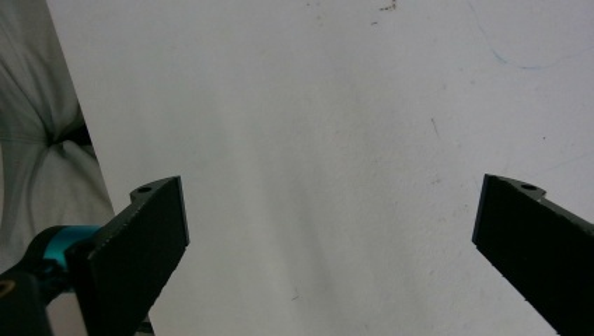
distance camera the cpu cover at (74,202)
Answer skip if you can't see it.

skip

Taking depth into account, what's the distance between the point at (321,86) and the point at (463,98)?

4.2 inches.

What depth would a depth sensor at the camera report for the point at (521,52)?

9.0 inches.

